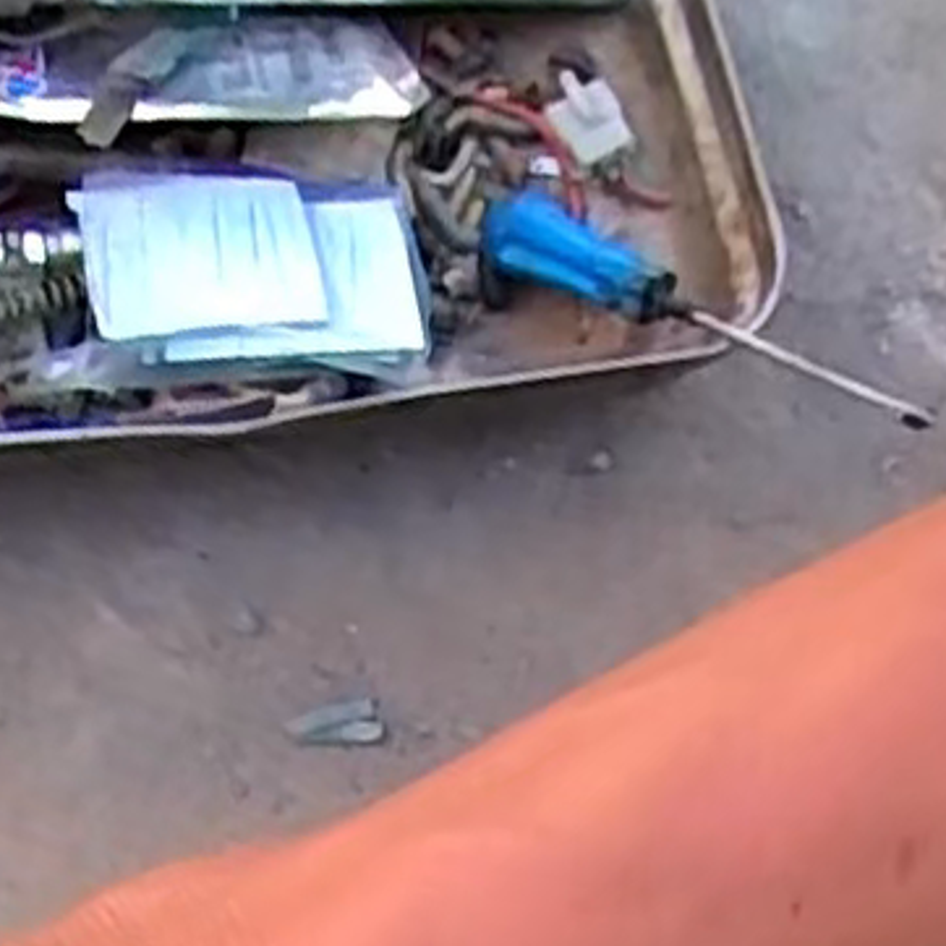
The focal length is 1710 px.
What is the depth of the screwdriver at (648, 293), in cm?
52.1
